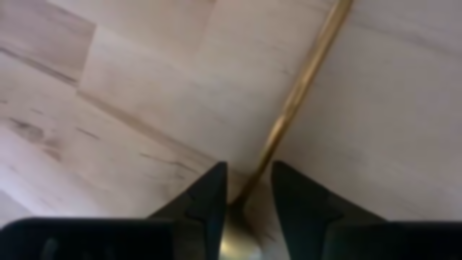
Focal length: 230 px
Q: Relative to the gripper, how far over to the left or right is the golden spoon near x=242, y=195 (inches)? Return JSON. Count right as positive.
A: {"right_in": -0.2}
